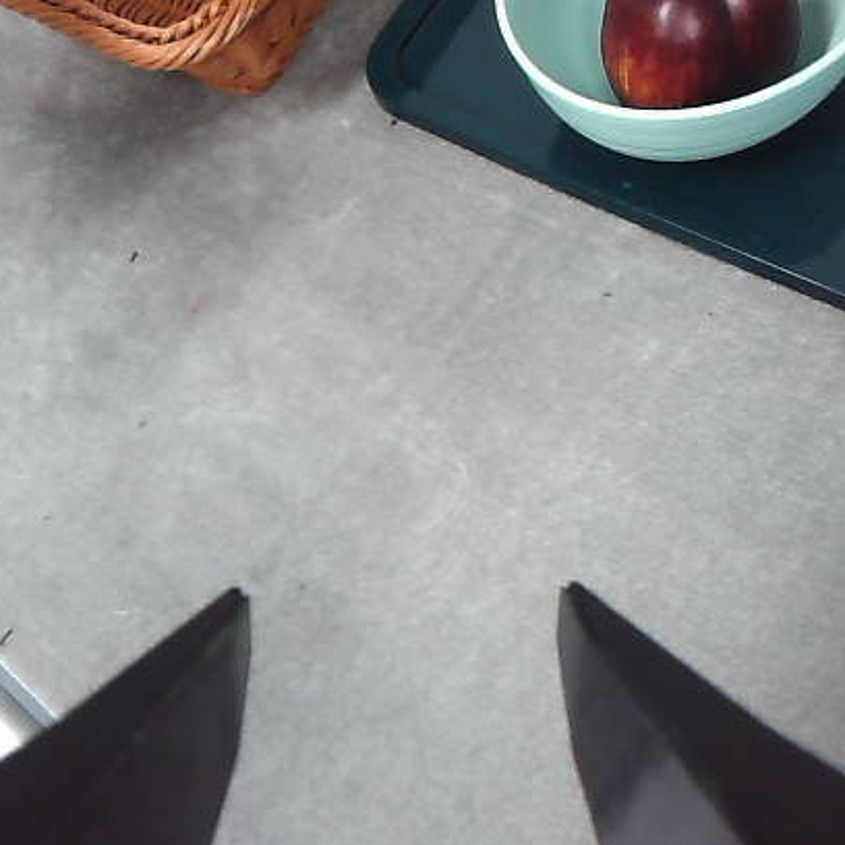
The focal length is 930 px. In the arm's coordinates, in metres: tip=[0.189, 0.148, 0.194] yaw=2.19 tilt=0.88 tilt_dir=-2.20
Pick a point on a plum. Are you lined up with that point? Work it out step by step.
Plum: pixel (698, 13)
Where the gripper would land if it went straight down: (606, 745)
Offset right in the image ≈ 0.054 m
Offset up in the image ≈ 0.198 m
Image right, in the arm's axes = (cos(yaw), sin(yaw)) = (cos(2.19), sin(2.19)) = (-0.580, 0.814)
Image up, in the arm's axes = (-sin(yaw), cos(yaw)) = (-0.814, -0.580)
Move = offset right × image right + offset up × image up = 0.054 × (-0.580, 0.814) + 0.198 × (-0.814, -0.580) = (-0.192, -0.071) m
Goal = tip + move = (0.189, 0.148) + (-0.192, -0.071) = (-0.003, 0.077) m
Length of the move = √((-0.192)² + (-0.071)²) = 0.205 m
Lined up (within 0.02 m)? 0.205 ≥ 0.02, so no
